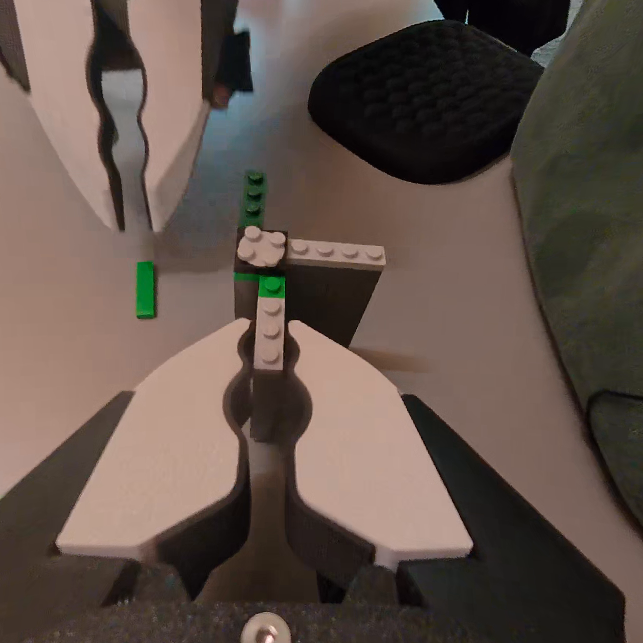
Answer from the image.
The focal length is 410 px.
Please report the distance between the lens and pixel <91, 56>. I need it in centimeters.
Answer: 15.3 centimeters
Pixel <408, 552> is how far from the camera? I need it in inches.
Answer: 2.5 inches
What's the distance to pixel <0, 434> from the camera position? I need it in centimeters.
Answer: 14.3 centimeters
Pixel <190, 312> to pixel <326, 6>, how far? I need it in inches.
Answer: 13.5 inches
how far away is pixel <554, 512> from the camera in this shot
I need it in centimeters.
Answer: 17.1 centimeters
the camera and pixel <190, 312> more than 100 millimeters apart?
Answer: Yes
